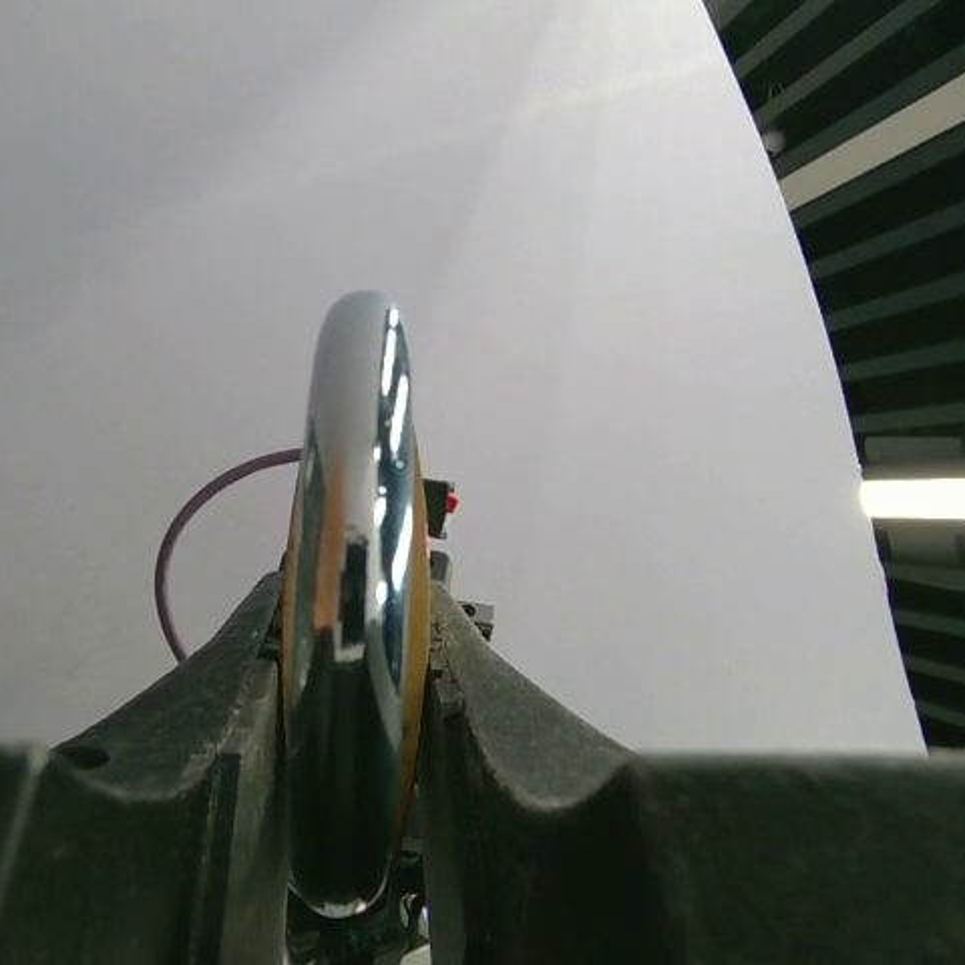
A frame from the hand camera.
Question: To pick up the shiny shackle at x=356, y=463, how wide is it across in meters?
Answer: 0.018 m

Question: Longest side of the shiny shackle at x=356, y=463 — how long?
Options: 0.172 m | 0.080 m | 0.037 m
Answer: 0.080 m

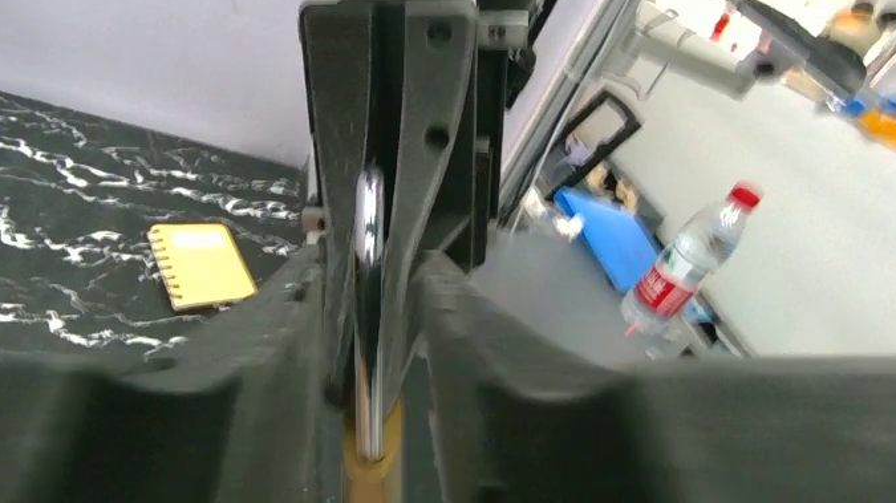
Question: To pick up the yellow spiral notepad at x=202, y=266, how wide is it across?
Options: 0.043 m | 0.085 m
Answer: 0.085 m

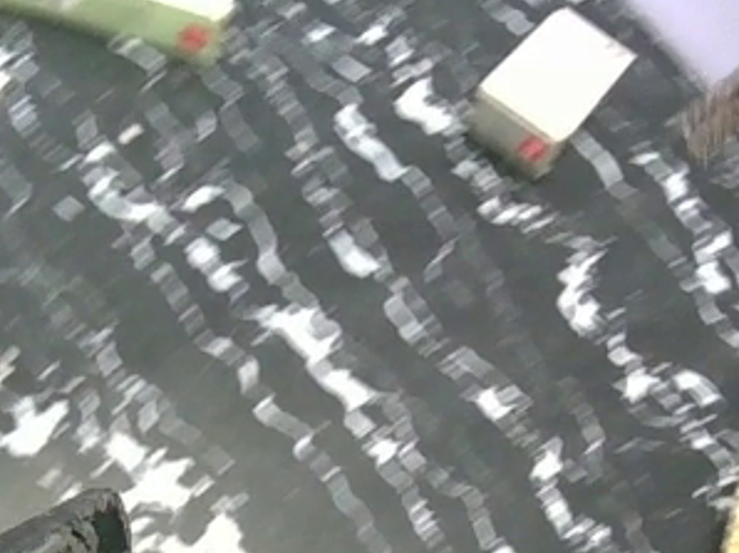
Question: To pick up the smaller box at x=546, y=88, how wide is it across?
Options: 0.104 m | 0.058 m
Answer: 0.058 m

